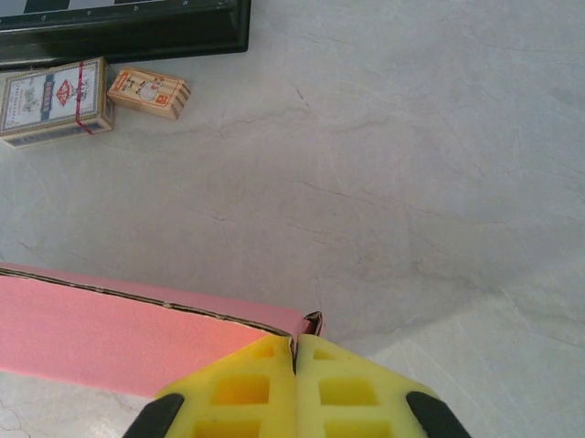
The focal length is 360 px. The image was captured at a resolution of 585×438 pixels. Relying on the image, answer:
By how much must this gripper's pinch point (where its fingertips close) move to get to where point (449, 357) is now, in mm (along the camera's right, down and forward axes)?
(92, 45, 115)

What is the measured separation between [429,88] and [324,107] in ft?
0.259

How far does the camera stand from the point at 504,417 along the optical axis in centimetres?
19.5

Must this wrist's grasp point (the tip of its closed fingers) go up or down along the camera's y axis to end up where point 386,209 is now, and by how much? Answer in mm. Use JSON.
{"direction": "up", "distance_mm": 42}

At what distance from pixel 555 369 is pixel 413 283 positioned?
87 mm

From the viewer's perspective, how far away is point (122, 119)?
0.962ft

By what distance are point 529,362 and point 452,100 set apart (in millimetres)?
179

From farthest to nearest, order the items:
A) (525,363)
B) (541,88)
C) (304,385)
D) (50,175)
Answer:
(50,175) → (541,88) → (525,363) → (304,385)

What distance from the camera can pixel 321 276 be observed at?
0.762 ft

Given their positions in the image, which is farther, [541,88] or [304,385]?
[541,88]

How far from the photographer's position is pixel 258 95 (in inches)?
11.17

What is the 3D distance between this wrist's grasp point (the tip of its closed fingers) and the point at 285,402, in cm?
3.2

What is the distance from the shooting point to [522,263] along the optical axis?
8.61 inches

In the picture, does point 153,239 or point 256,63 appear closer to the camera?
point 153,239

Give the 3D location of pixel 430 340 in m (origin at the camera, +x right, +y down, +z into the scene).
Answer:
(0.084, 0.072, 0.212)

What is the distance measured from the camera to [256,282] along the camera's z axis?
0.236 metres

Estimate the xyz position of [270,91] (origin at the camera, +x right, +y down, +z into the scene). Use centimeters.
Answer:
(-1.4, -10.2, 28.3)

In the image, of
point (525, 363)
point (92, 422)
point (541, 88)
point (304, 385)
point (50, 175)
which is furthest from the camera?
point (50, 175)

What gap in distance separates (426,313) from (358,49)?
206mm

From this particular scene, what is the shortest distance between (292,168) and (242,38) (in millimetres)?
126

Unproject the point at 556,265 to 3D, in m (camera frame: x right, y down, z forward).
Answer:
(0.162, 0.028, 0.216)

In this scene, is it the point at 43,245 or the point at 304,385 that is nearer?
the point at 304,385

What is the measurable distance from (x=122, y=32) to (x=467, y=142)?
0.908 ft

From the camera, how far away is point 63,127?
281 millimetres

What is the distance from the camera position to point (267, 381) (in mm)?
70

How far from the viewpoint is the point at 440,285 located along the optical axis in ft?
0.725

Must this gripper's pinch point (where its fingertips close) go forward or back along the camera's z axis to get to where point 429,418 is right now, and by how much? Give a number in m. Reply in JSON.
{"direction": "back", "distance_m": 0.036}
